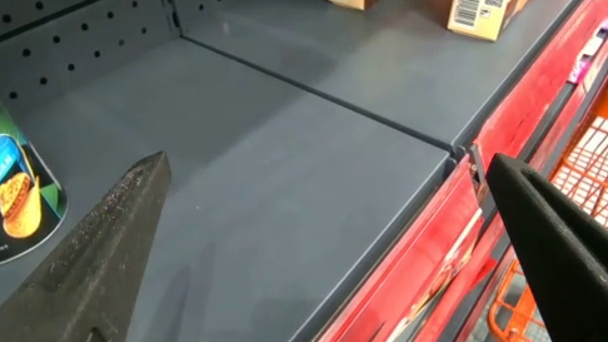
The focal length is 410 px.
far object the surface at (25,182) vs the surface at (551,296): the surface at (25,182)
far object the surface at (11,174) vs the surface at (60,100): the surface at (60,100)
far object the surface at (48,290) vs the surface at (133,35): the surface at (133,35)
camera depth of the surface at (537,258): 98mm
